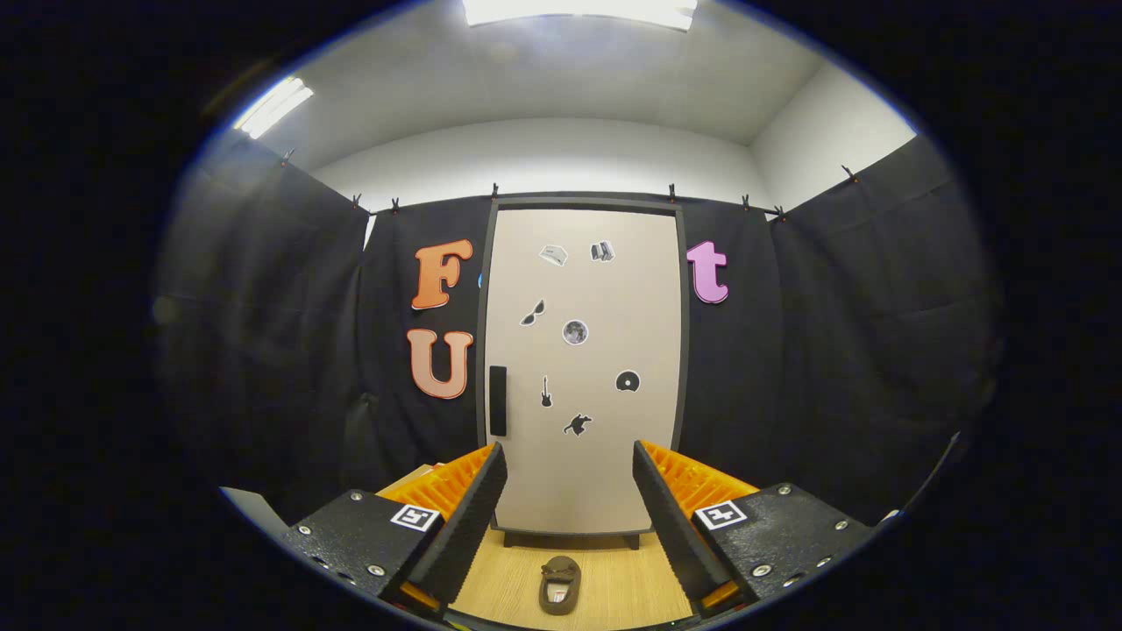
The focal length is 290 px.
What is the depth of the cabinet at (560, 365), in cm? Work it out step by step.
Physical span ~ 34.2 cm
Edges: (487, 365), (686, 367)
Span in pixels = sqrt((686 - 487)**2 + (367 - 365)**2) = 199 px
Depth = focal length * physical span / span in pixels = 290 * 34.2 / 199 = 49.8 cm
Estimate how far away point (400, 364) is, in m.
1.006
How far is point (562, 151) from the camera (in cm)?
159.0
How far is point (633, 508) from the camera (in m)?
0.453
